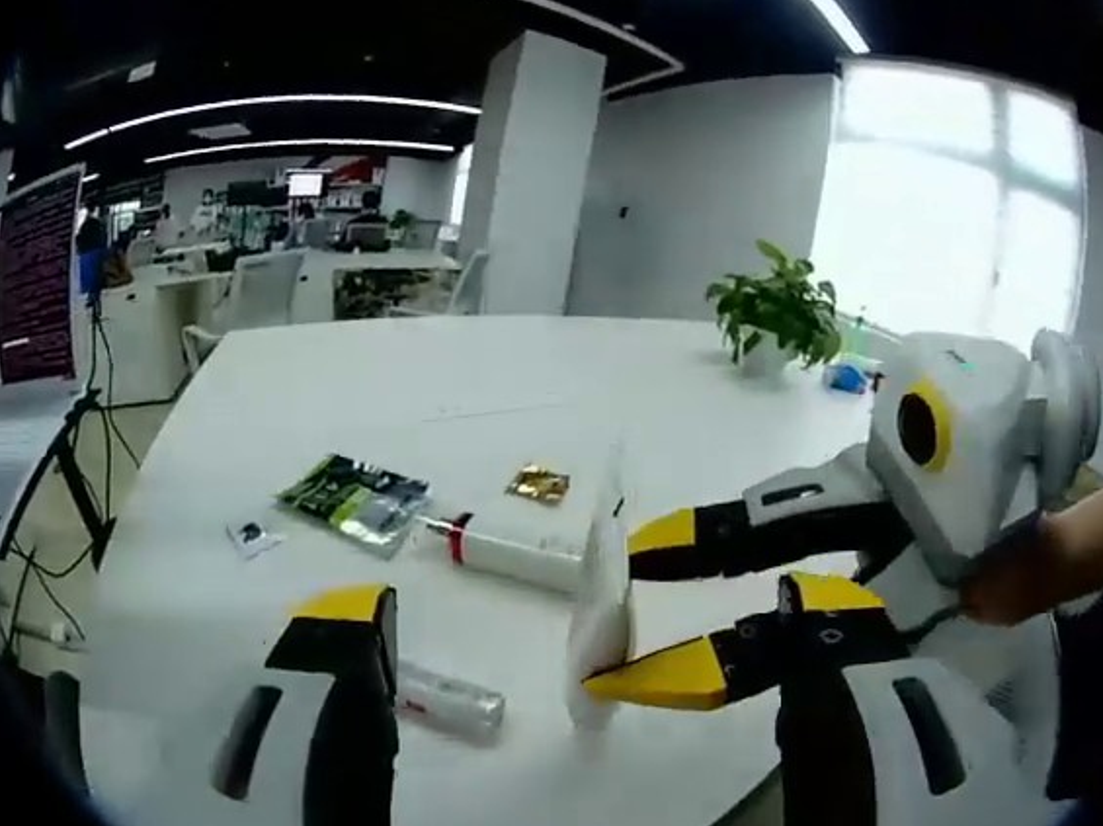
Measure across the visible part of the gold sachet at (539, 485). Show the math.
Physical size ~ 6.4 cm
Endpoints: (515, 478), (567, 493)
Apparent size = sqrt((567 - 515)**2 + (493 - 478)**2) = 54 px
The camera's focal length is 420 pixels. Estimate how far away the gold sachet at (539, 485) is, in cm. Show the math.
Distance = focal length * physical size / apparent size = 420 * 6.4 / 54 = 49.8 cm
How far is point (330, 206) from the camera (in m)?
4.652
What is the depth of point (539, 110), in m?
2.549
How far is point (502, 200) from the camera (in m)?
2.731
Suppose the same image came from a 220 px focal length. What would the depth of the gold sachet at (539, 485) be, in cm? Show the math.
Distance = focal length * physical size / apparent size = 220 * 6.4 / 54 = 26.1 cm
